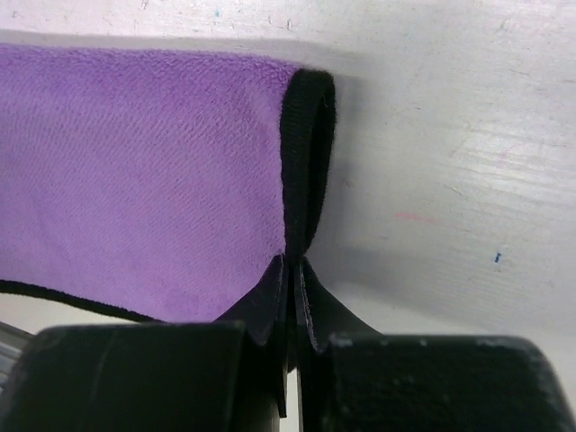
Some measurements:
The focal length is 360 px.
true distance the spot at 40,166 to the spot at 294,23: 5.4 in
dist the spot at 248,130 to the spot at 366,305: 3.5 in
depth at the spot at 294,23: 4.4 in
